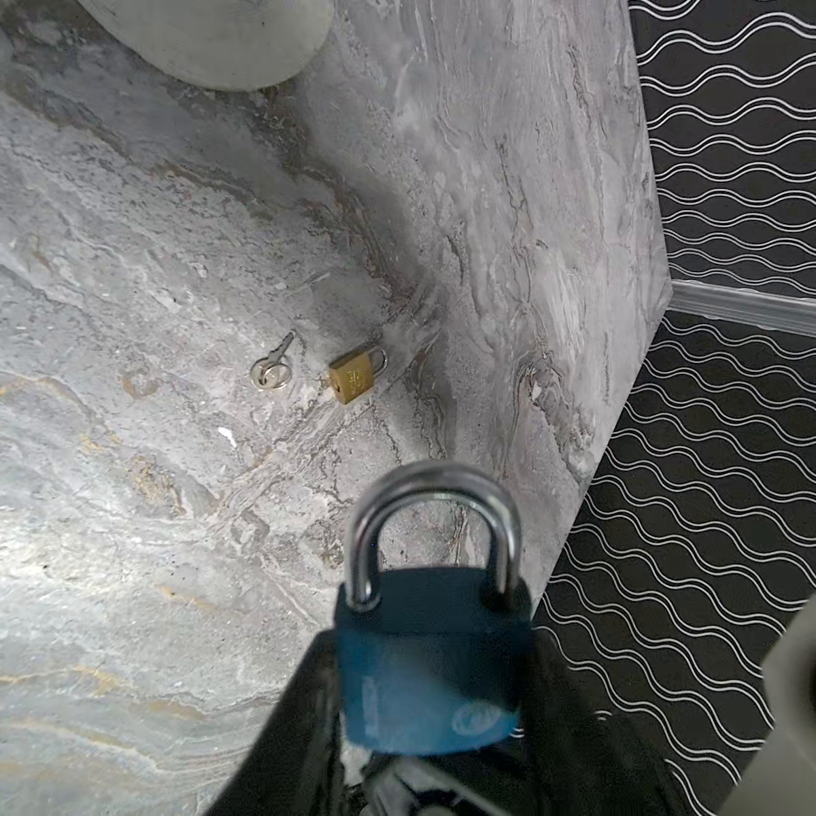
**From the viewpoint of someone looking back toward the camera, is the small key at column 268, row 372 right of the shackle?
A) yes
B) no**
A)

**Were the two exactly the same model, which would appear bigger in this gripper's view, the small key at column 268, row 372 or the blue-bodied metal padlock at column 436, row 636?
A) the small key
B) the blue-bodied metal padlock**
B)

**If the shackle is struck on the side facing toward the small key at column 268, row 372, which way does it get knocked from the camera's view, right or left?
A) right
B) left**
A)

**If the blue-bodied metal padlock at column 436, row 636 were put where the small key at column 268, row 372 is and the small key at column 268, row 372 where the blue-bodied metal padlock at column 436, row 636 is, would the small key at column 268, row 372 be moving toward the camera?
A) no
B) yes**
B)

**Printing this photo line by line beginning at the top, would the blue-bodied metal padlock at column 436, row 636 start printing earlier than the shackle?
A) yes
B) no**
B)

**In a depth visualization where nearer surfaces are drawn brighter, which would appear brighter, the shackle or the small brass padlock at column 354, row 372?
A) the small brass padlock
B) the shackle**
B)

